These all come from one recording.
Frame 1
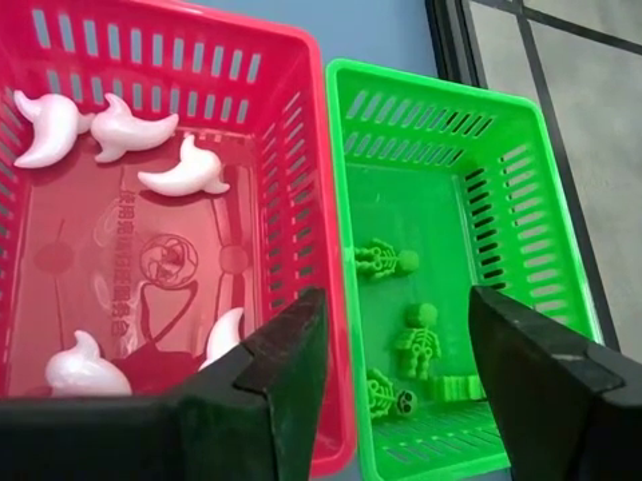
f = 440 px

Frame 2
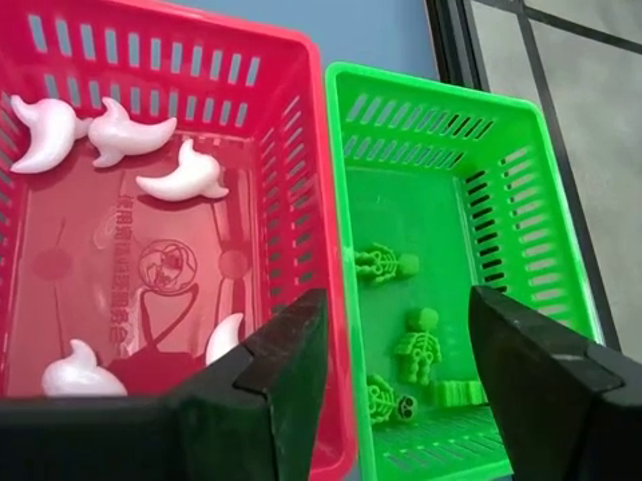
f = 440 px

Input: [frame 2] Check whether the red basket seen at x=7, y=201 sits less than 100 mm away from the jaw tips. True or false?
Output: false
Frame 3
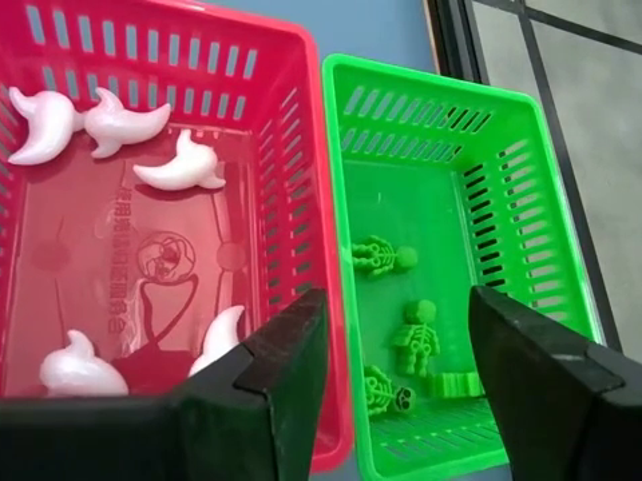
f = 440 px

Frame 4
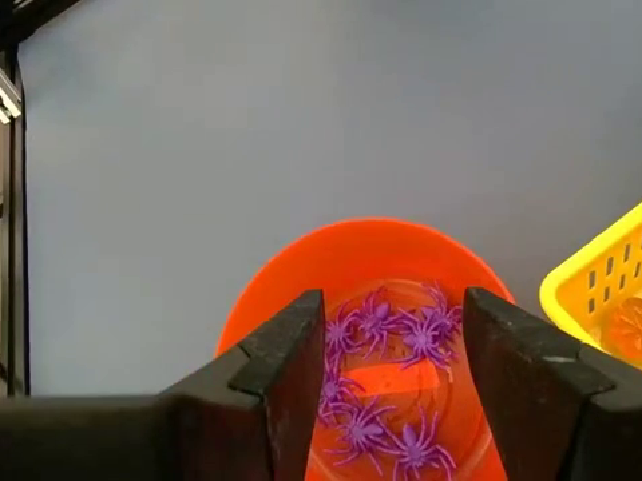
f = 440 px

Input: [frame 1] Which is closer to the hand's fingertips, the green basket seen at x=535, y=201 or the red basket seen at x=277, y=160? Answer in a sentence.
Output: From the fingertips, the nearer of the green basket seen at x=535, y=201 and the red basket seen at x=277, y=160 is the red basket.
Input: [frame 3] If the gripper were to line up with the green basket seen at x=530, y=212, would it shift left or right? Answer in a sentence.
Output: The green basket seen at x=530, y=212 is positioned to the gripper's right.
